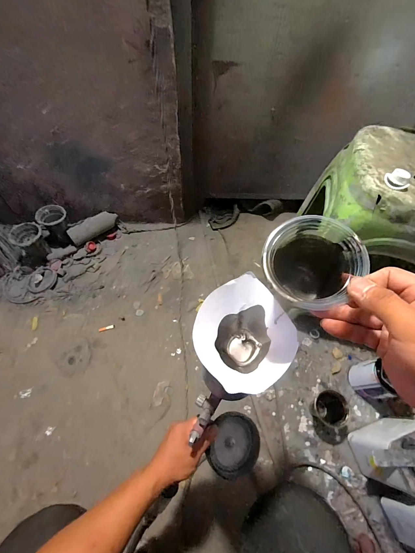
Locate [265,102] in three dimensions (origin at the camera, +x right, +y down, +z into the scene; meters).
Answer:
(0.192, -0.575, 0.853)

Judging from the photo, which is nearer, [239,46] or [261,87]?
[239,46]

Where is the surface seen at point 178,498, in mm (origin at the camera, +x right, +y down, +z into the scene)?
(-72, 551, 605)

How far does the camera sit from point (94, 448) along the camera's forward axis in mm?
655

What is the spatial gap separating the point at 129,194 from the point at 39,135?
0.31 metres

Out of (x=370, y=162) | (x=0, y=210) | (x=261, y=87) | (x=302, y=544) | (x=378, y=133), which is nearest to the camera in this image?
(x=302, y=544)

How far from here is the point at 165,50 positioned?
1.869 feet

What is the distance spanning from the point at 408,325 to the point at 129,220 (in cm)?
103.4

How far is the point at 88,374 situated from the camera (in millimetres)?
743

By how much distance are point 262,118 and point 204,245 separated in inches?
19.34

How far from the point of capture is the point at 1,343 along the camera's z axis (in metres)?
0.78

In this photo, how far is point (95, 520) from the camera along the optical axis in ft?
1.02

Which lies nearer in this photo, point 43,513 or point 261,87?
point 43,513

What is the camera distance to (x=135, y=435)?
673 mm

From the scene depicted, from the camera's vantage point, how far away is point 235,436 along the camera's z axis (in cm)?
44.3

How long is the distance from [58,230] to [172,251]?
42.2 cm

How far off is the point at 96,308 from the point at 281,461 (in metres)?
0.73

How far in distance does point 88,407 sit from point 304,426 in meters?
0.62

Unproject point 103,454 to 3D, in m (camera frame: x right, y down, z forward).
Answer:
(-0.272, 0.469, 0.648)

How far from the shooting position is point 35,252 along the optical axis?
882 mm

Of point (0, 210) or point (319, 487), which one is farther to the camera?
point (0, 210)

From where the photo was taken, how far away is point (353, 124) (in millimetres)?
894

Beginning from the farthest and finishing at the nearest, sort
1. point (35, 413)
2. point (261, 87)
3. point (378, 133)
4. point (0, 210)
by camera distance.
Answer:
point (0, 210) → point (261, 87) → point (35, 413) → point (378, 133)
